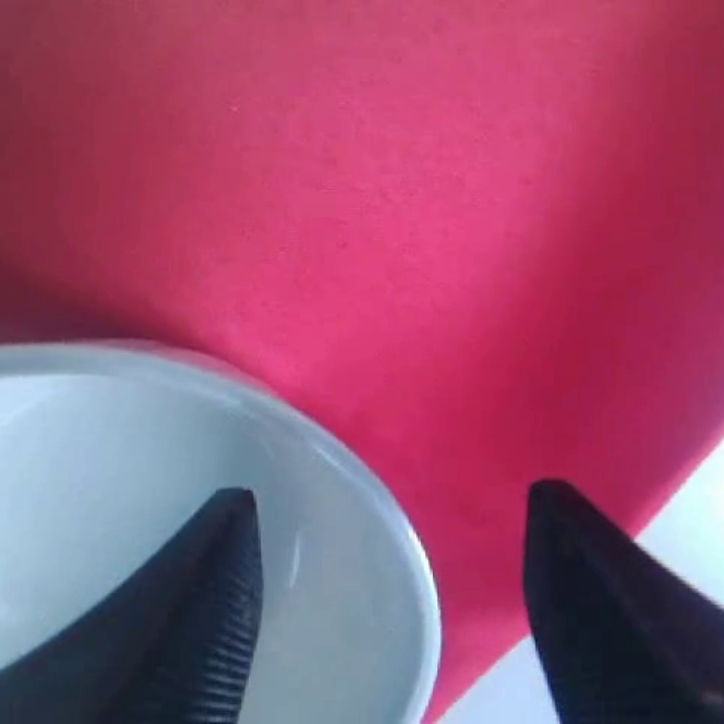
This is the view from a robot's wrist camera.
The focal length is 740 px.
Question: Along the gripper's forward direction, how far do the fingertips have left to the bowl @ column 52, row 500, in inches? Reply in plain English.
Answer: The remaining forward travel before the fingers are even with the bowl @ column 52, row 500 is 1.8 inches.

Question: Camera view: the bowl @ column 52, row 500 left or right of the gripper? Reply in plain English.
Answer: To line up with the bowl @ column 52, row 500, the gripper must shift left.

